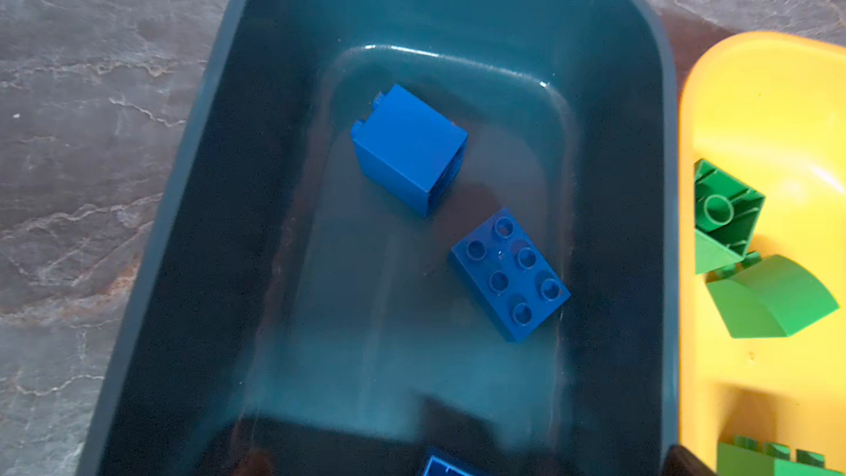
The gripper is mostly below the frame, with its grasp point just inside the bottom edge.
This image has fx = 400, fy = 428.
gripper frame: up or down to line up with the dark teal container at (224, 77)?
Up
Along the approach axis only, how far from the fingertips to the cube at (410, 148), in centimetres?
10.5 cm
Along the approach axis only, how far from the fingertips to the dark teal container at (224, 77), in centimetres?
8.0 cm
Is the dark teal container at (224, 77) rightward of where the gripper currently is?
No
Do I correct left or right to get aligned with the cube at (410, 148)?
Left
